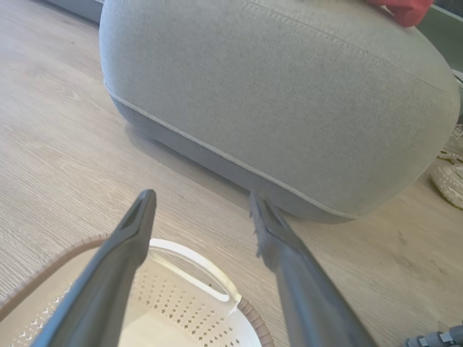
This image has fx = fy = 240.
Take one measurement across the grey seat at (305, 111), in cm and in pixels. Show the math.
True size ≈ 55.1 cm
Edge pixels: (119, 111), (459, 111)
Apparent size = 459 - 119 = 340 px
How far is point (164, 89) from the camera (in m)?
0.41
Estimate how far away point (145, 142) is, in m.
0.59
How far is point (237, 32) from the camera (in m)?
0.32
